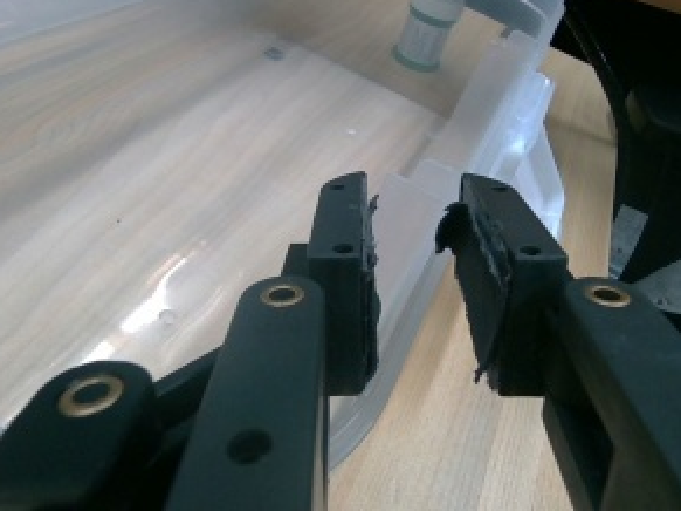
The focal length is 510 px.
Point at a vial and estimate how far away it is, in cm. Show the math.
Pixel: (436, 3)
Edge pixels: (408, 19), (446, 35)
Apparent size = √((446 − 408)² + (35 − 19)²) = 41 px
Physical size ≈ 3.1 cm
Depth = focal length × physical size / apparent size = 510 × 3.1 / 41 = 38.6 cm
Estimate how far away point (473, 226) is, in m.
0.102
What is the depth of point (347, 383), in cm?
8.7
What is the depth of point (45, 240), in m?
0.197
